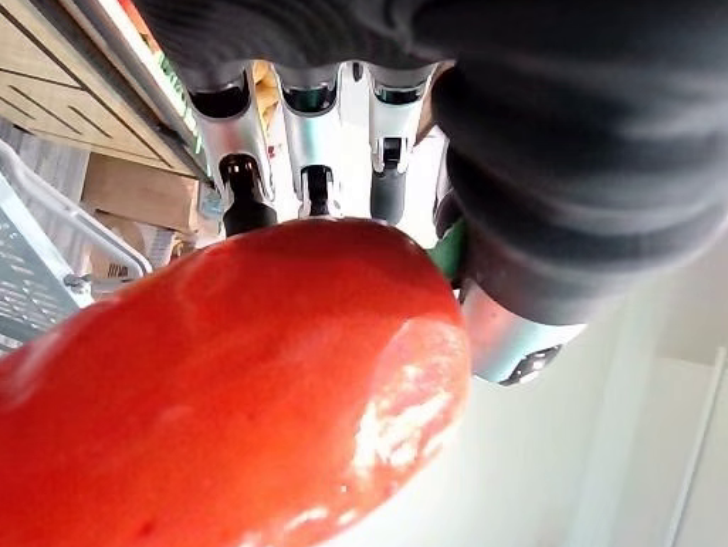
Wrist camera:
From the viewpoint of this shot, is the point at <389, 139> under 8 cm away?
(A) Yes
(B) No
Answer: B
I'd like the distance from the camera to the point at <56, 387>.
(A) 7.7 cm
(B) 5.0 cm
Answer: A
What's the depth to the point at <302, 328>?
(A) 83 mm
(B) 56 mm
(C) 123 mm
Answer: A
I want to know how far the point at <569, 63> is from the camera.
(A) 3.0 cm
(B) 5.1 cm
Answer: B
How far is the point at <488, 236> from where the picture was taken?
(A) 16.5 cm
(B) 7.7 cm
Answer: B
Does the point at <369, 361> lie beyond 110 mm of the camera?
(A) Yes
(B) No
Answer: B
